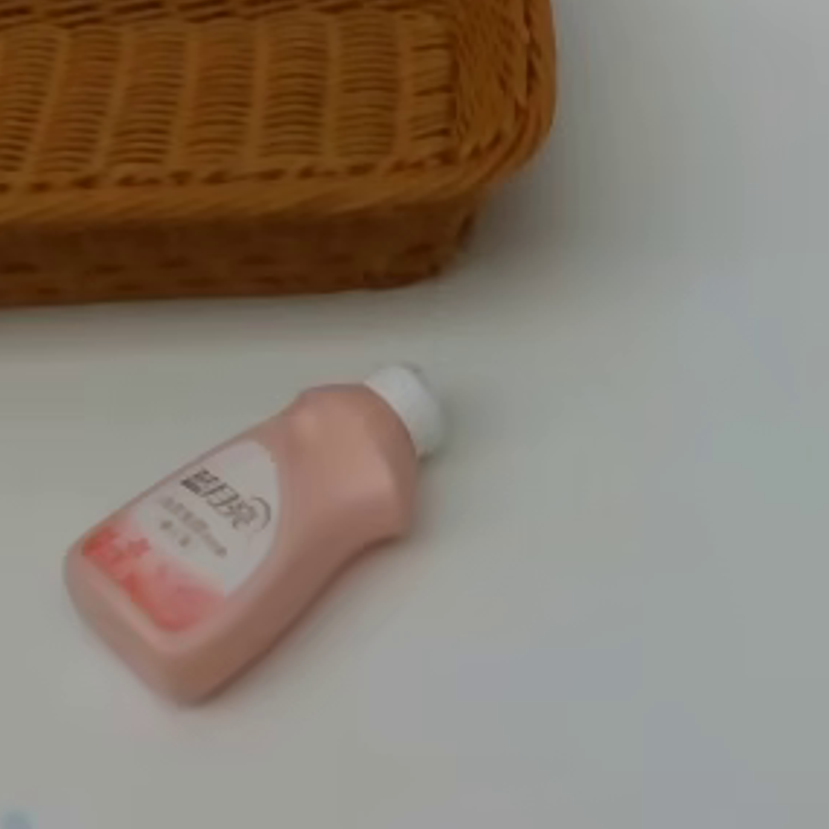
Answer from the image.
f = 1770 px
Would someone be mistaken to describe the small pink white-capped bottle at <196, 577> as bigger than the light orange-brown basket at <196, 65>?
Yes.

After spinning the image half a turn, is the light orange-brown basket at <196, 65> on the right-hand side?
Yes.

